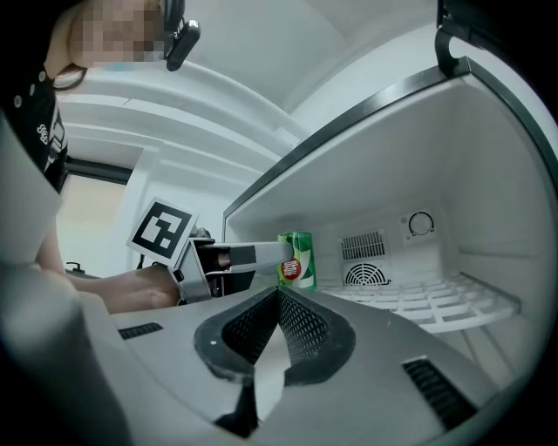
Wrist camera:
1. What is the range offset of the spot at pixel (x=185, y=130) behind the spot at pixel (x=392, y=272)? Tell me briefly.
552 mm more distance.
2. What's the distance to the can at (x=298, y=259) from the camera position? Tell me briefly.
Close to 193 mm.
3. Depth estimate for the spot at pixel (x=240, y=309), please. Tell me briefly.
That's 68 mm.
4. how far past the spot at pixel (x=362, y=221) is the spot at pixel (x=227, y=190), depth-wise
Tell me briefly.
706 mm, approximately.
